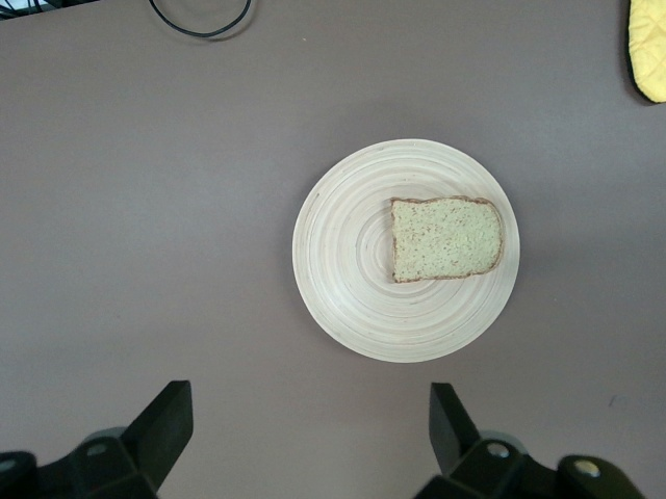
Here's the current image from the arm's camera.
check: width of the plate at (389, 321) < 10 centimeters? No.
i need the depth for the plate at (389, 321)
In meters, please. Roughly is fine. The camera is 0.58 meters from the plate at (389, 321).
